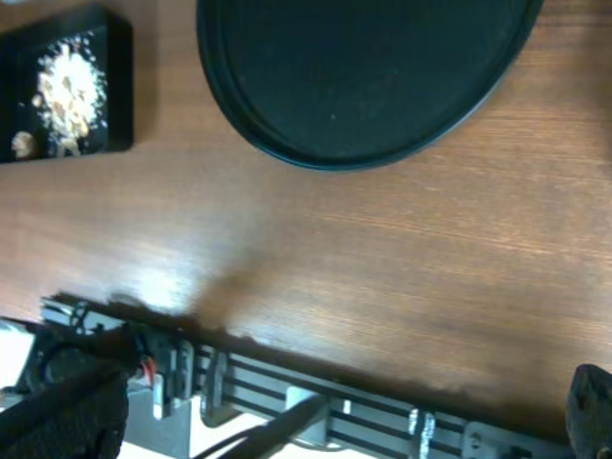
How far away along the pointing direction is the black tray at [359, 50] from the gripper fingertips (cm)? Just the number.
40.0
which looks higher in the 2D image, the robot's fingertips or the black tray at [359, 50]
the black tray at [359, 50]
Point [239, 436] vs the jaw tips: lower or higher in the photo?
lower
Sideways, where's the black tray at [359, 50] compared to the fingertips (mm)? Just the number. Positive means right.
11
